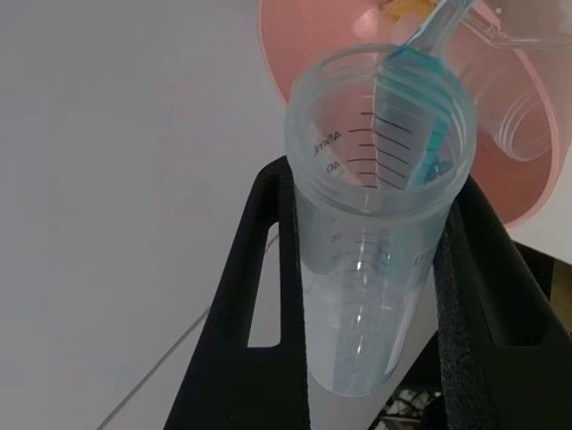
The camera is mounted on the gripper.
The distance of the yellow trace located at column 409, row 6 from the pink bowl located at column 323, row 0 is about 4.2 cm.
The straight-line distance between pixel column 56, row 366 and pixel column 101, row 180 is 11.4 cm.
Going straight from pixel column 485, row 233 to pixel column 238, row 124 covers 28.3 cm.
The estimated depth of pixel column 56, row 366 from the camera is 33.1 cm.
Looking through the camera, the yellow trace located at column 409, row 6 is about 26.4 cm away.
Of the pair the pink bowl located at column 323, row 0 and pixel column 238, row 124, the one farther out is pixel column 238, row 124.
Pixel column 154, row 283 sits 36.4 cm from the camera.
